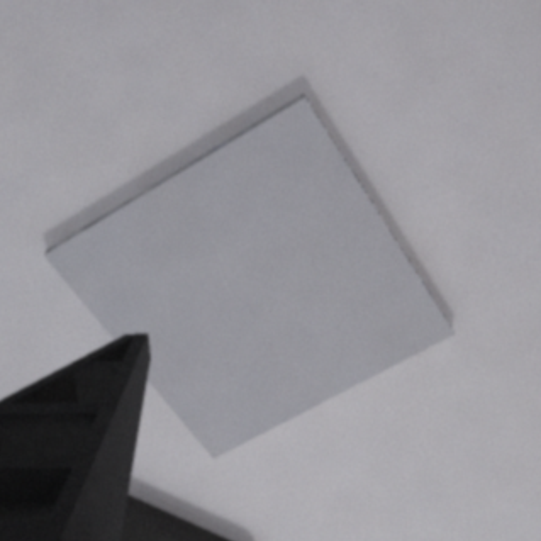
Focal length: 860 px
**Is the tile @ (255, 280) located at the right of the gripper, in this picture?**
no

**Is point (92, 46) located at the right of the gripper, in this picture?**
no

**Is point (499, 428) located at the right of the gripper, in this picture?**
yes

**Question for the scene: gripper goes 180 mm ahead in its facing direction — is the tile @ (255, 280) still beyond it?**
no

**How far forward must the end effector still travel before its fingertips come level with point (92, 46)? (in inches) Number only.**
3.4

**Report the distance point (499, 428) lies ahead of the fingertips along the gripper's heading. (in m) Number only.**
0.088

